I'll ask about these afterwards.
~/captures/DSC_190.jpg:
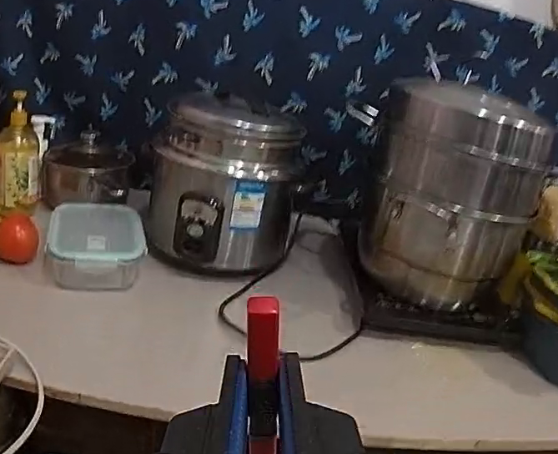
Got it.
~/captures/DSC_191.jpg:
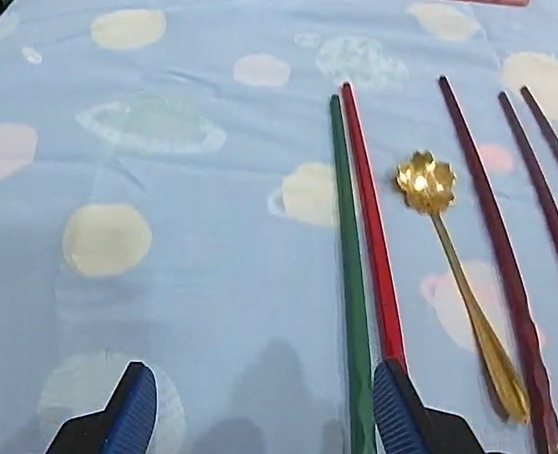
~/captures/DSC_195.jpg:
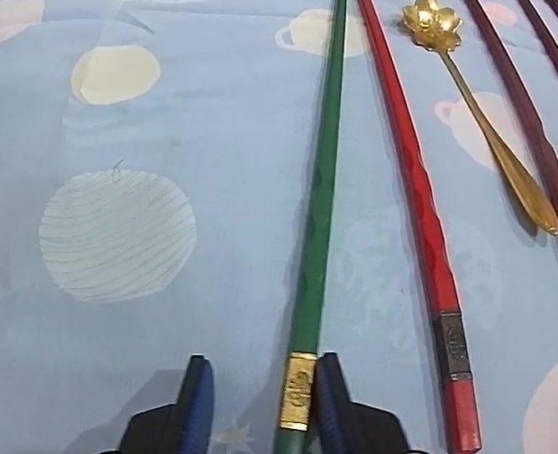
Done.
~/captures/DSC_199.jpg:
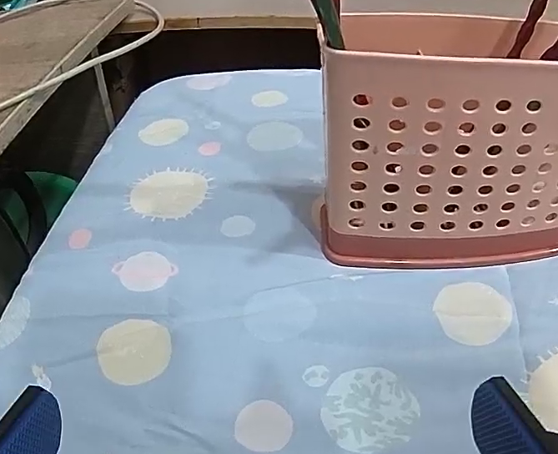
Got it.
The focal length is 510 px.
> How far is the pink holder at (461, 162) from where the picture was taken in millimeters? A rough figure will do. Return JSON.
{"result_mm": 272}
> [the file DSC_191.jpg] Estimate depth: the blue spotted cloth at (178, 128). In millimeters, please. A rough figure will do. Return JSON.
{"result_mm": 231}
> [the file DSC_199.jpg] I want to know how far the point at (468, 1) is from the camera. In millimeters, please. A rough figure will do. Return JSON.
{"result_mm": 617}
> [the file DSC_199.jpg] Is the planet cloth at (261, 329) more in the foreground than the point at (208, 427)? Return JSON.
{"result": false}
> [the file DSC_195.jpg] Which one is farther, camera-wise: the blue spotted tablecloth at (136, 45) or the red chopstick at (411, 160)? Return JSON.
{"result": "blue spotted tablecloth"}
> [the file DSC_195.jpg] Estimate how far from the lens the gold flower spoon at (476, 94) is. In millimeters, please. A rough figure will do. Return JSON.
{"result_mm": 189}
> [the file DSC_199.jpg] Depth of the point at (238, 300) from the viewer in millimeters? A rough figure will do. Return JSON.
{"result_mm": 311}
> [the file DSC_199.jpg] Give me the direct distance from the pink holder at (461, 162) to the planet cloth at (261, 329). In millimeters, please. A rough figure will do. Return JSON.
{"result_mm": 149}
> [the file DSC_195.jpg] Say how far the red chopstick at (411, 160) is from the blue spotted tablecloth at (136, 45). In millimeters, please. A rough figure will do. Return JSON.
{"result_mm": 117}
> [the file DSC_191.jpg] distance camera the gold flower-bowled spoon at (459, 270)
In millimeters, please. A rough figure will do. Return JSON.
{"result_mm": 194}
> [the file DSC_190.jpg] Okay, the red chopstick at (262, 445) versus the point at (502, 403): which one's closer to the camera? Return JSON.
{"result": "red chopstick at (262, 445)"}
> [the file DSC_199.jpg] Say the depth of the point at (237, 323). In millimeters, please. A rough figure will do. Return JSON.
{"result_mm": 299}
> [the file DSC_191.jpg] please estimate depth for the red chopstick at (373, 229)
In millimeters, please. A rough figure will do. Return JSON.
{"result_mm": 201}
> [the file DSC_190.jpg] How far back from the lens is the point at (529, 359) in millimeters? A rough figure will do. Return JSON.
{"result_mm": 748}
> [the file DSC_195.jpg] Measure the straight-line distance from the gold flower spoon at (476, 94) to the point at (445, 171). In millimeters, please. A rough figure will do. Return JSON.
{"result_mm": 46}
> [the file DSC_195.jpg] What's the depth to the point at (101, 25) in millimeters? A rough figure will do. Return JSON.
{"result_mm": 201}
